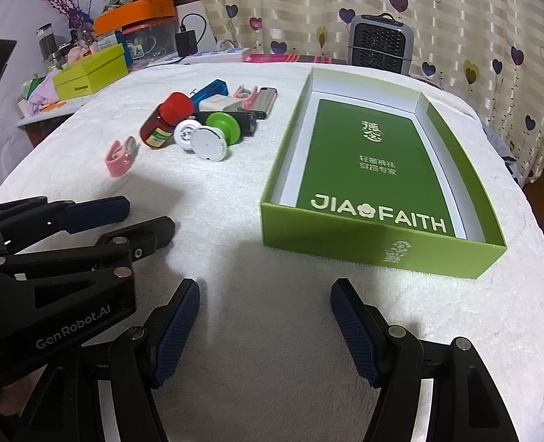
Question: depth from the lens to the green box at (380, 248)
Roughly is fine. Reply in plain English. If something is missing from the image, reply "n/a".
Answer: The camera sees the green box at (380, 248) at a depth of 12 cm.

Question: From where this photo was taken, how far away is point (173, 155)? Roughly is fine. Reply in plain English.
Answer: Seen from the camera, point (173, 155) lies at a depth of 21 cm.

